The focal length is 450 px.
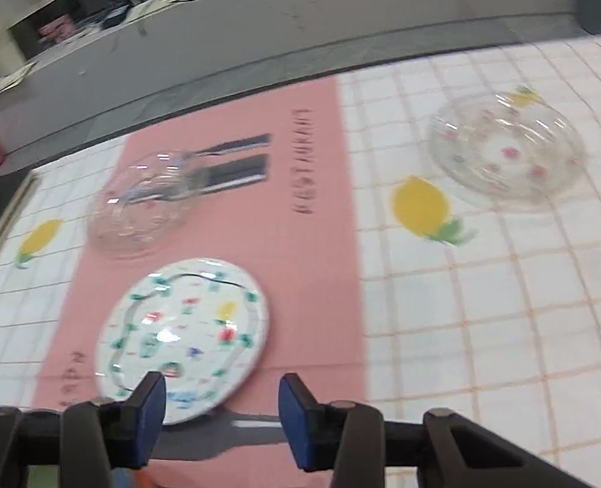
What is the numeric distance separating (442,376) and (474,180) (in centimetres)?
17.8

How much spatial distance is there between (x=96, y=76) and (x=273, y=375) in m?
1.589

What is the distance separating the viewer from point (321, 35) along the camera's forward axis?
143.6cm

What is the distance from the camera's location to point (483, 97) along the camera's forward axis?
0.434 metres

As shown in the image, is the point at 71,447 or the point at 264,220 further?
the point at 264,220

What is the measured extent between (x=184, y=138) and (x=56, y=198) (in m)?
0.197

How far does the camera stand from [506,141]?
388mm

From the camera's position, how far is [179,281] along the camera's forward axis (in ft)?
1.230

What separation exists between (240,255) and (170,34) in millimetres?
1314

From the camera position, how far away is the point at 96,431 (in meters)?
0.074

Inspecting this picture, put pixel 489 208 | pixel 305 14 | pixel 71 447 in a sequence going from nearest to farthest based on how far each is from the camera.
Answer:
pixel 71 447, pixel 489 208, pixel 305 14

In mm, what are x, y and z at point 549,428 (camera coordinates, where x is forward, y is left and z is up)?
(231, -158, -107)

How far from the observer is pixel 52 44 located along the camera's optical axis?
1.623m

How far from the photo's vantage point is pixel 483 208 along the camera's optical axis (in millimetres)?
349

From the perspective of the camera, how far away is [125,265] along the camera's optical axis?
0.418m

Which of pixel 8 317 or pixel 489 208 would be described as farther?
pixel 8 317

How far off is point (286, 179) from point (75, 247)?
24.8 centimetres

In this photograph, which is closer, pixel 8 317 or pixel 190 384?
pixel 190 384

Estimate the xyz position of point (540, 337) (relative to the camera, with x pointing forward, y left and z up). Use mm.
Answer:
(269, -164, -58)

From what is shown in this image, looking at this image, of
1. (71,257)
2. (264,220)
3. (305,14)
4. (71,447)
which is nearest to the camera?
(71,447)

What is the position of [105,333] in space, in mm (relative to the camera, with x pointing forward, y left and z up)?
(353, 164, -76)

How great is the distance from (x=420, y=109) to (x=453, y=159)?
8.6 centimetres

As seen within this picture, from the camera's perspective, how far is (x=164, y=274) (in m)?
0.380
